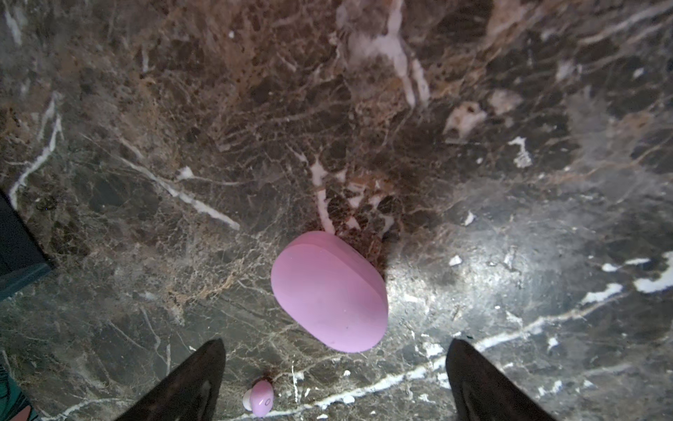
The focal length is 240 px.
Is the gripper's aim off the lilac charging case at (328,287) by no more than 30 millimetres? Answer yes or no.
yes
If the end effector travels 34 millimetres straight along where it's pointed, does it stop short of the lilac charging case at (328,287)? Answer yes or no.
no
